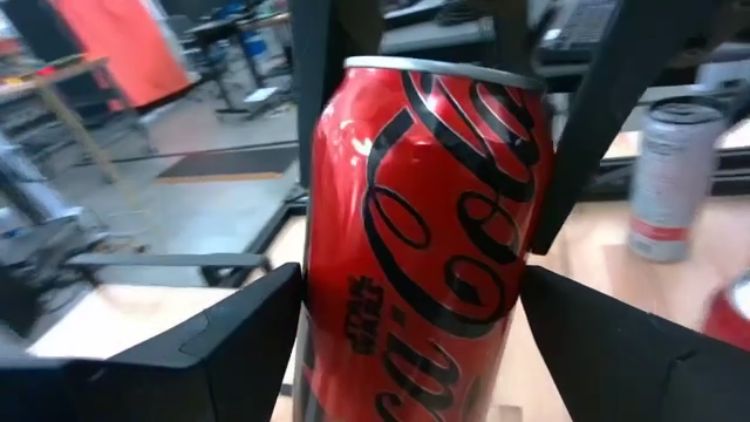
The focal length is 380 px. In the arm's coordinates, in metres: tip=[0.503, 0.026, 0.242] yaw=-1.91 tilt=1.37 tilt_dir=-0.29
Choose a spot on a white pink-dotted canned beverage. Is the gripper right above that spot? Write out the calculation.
White pink-dotted canned beverage: at (686, 121)
Spot straight below the gripper: (413, 280)
Offset right in the image ~ 0.233 m
Offset up in the image ~ 0.226 m
Image right, in the arm's axes = (cos(yaw), sin(yaw)) = (cos(-1.91), sin(-1.91)) = (-0.333, -0.943)
Image up, in the arm's axes = (-sin(yaw), cos(yaw)) = (0.943, -0.333)
Move = offset right * image right + offset up * image up = 0.233 * (-0.333, -0.943) + 0.226 * (0.943, -0.333) = (0.136, -0.295) m
New position = tip + move = (0.503, 0.026) + (0.136, -0.295) = (0.639, -0.269) m
Length of the move = sqrt(0.136**2 + (-0.295)**2) = 0.325 m
Lined up (within 0.02 m)? 0.325 >= 0.02, so no
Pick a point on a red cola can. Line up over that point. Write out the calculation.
Red cola can: at (434, 141)
Spot straight below the gripper: (413, 280)
Offset right in the image ~ 0.011 m
Offset up in the image ~ -0.008 m (measured parallel to the ground, though from here the point appears above the landing spot)
Image right, in the arm's axes = (cos(yaw), sin(yaw)) = (cos(-1.91), sin(-1.91)) = (-0.333, -0.943)
Image up, in the arm's axes = (-sin(yaw), cos(yaw)) = (0.943, -0.333)
Move = offset right * image right + offset up * image up = 0.011 * (-0.333, -0.943) + (-0.008) * (0.943, -0.333) = (-0.011, -0.008) m
New position = tip + move = (0.503, 0.026) + (-0.011, -0.008) = (0.492, 0.018) m
Length of the move = sqrt((-0.011)**2 + (-0.008)**2) = 0.014 m
Lined up already (within 0.02 m)? 0.014 < 0.02, so yes
